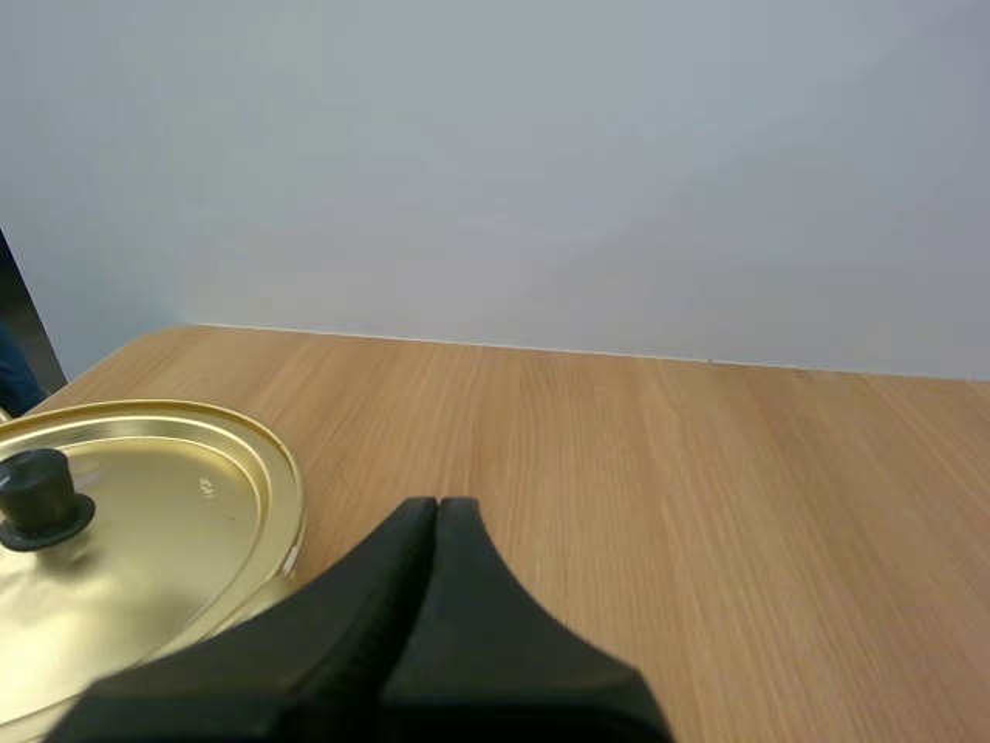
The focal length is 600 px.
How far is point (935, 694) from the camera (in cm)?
24.7
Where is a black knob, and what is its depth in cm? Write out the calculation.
Pixel: (37, 499)
Endpoints: (47, 448), (47, 547)
Span in pixels = 547 - 448 = 99 px
Real span: about 3.5 cm
Depth = focal length * real span / span in pixels = 600 * 3.5 / 99 = 21.2 cm
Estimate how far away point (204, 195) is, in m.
0.470
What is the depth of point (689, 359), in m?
0.501
